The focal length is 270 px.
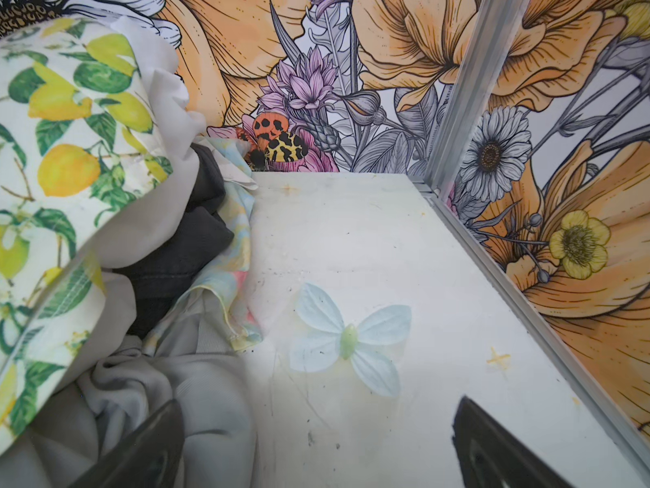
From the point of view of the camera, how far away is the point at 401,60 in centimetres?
40.1

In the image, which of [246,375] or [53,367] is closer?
[53,367]

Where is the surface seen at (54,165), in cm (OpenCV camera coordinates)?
(-11.3, -3.1, 11.3)

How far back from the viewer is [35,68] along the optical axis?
12.7 cm

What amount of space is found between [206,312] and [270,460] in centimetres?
10.0

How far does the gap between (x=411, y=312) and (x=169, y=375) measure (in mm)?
195

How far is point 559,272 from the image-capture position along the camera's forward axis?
0.308 metres

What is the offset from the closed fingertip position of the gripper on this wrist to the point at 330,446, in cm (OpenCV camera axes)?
(0.6, 6.2, 7.1)

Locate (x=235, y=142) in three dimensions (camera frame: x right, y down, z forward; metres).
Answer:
(-0.124, -0.128, 0.377)

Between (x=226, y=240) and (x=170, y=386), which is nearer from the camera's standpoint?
(x=170, y=386)

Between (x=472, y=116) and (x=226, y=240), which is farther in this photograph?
(x=472, y=116)

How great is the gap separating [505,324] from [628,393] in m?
0.124

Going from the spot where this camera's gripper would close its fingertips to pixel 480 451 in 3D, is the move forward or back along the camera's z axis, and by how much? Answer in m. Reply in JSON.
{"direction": "back", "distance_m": 0.017}

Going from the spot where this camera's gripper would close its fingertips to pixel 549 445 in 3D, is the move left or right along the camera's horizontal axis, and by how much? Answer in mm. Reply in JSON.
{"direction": "right", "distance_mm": 152}

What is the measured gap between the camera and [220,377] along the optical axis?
15.5cm

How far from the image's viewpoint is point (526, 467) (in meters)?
0.060

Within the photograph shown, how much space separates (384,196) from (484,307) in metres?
0.197

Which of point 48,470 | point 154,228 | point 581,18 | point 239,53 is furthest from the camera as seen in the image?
point 239,53

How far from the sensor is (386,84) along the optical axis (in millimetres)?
416

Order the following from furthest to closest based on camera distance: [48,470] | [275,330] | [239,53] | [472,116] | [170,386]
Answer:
1. [472,116]
2. [239,53]
3. [275,330]
4. [170,386]
5. [48,470]

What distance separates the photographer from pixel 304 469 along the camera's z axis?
0.501 ft

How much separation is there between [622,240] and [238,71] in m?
0.459

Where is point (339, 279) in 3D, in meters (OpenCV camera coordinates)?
(0.014, 0.034, 0.270)

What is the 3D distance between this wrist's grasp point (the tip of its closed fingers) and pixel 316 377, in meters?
0.109

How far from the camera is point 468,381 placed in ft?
0.673

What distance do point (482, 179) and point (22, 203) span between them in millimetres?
480

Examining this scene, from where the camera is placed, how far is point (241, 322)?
0.201 metres
